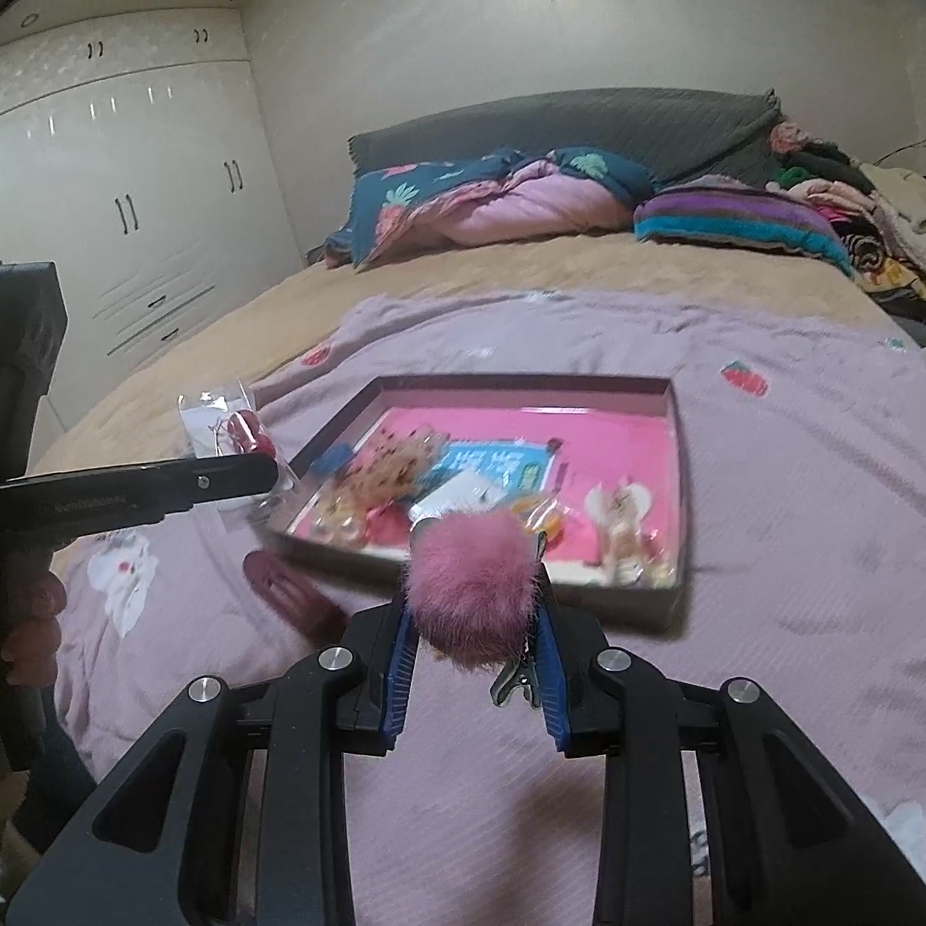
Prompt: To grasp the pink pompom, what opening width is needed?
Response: 30 millimetres wide.

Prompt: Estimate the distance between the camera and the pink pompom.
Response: Roughly 97 millimetres from the viewpoint.

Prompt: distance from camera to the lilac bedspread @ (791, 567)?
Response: Around 216 millimetres.

